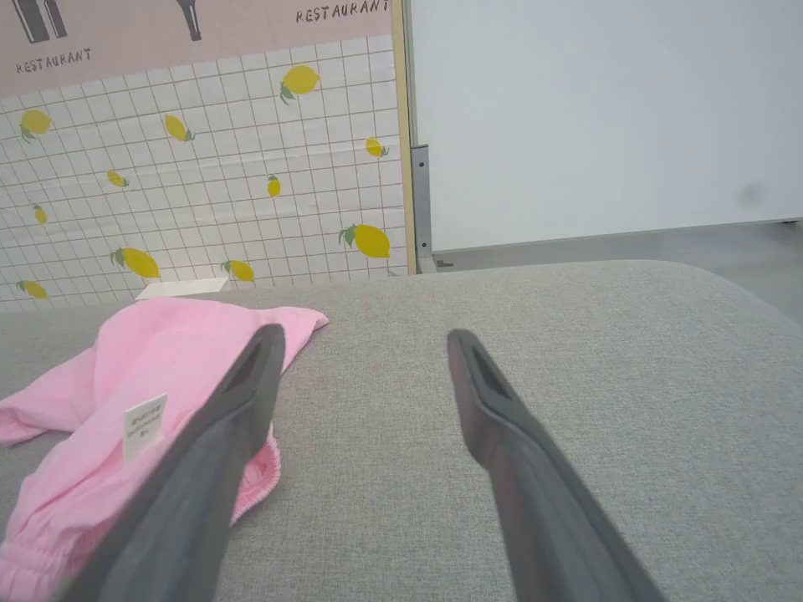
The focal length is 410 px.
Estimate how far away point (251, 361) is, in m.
0.093
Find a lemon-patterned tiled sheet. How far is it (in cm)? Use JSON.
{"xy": [202, 170], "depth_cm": 91.1}
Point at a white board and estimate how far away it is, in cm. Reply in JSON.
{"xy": [630, 115], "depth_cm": 96.8}
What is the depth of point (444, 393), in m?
0.303
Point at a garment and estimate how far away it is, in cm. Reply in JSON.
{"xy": [166, 349], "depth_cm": 31.7}
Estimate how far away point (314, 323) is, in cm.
38.4
